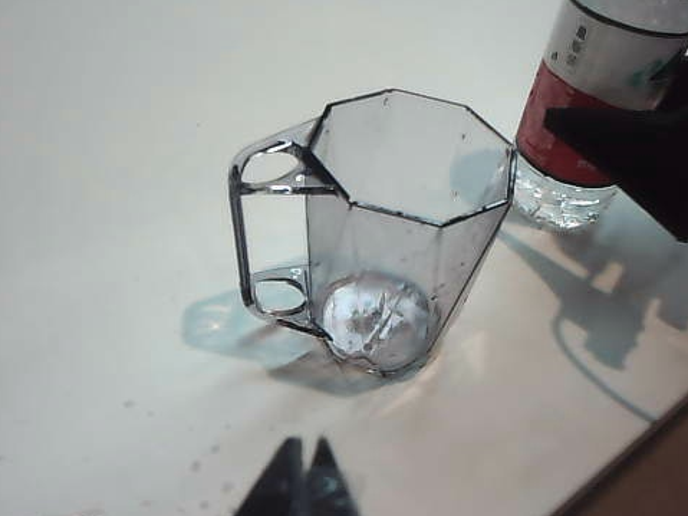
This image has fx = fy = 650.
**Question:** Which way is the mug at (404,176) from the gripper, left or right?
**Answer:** Right

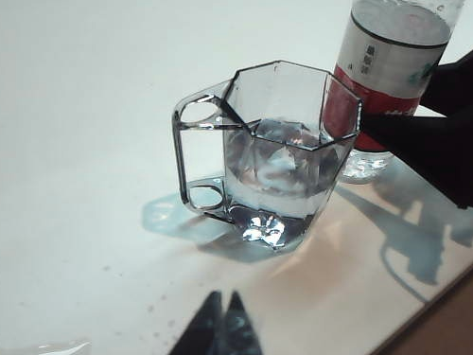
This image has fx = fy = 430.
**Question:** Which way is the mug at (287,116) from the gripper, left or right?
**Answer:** Right

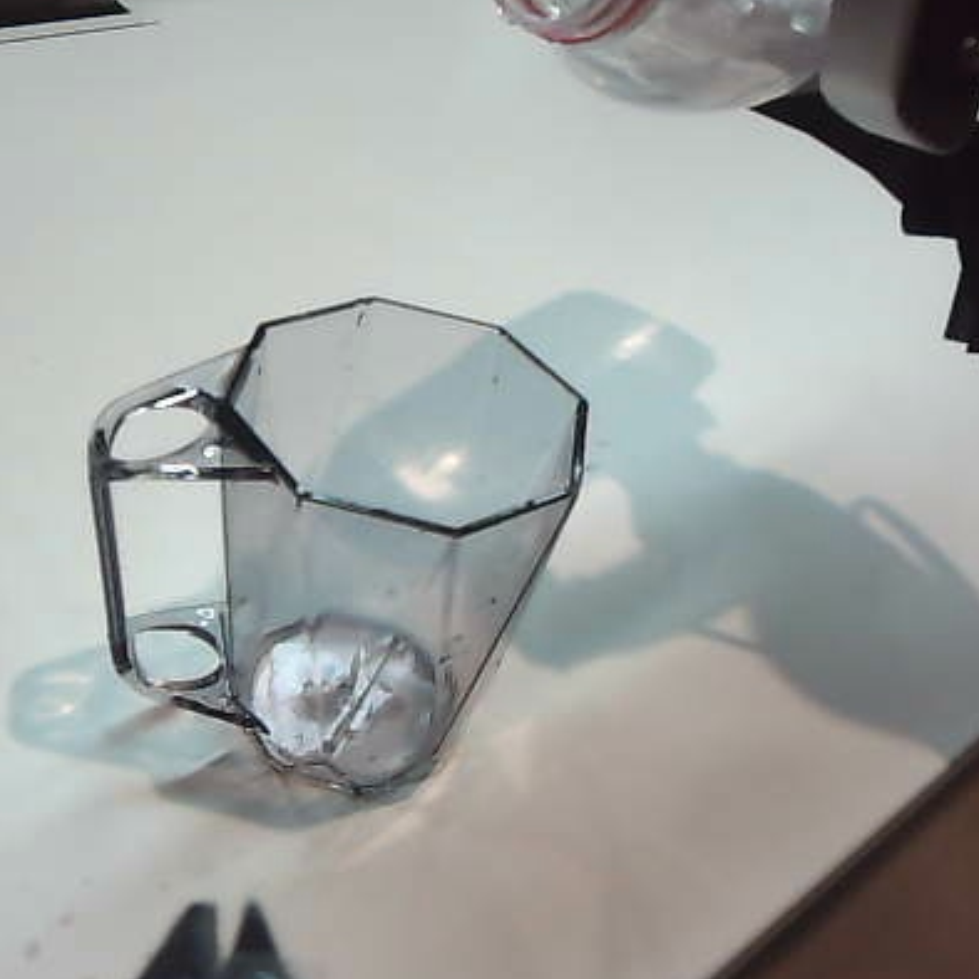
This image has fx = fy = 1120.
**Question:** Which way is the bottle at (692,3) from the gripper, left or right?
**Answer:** Right

